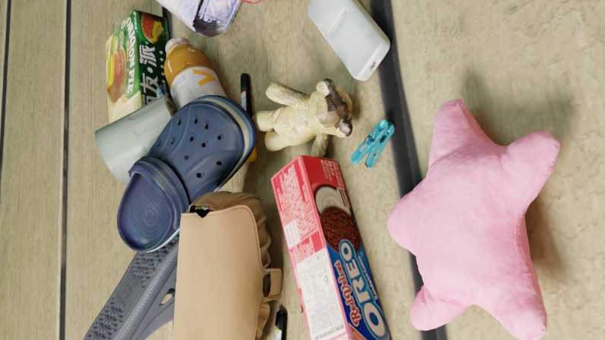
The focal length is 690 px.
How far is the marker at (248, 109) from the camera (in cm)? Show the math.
Opposite edges: (244, 72), (251, 162)
True size across the view ≈ 11.5 cm
Size in the image = sqrt((251 - 244)^2 + (162 - 72)^2) = 90 px
Distance = focal length * true size / size in the image = 690 * 11.5 / 90 = 88.2 cm
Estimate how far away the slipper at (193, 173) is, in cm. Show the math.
Opposite edges: (240, 105), (119, 234)
True size across the view ≈ 21.3 cm
Size in the image = sqrt((240 - 119)^2 + (234 - 105)^2) = 177 px
Distance = focal length * true size / size in the image = 690 * 21.3 / 177 = 83.0 cm
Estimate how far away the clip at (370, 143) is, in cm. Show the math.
Opposite edges: (387, 120), (355, 164)
True size across the view ≈ 5.5 cm
Size in the image = sqrt((387 - 355)^2 + (164 - 120)^2) = 54 px
Distance = focal length * true size / size in the image = 690 * 5.5 / 54 = 70.3 cm
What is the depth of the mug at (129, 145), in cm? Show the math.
Opposite edges: (169, 97), (115, 177)
True size across the view ≈ 13.1 cm
Size in the image = sqrt((169 - 115)^2 + (177 - 97)^2) = 97 px
Distance = focal length * true size / size in the image = 690 * 13.1 / 97 = 93.2 cm
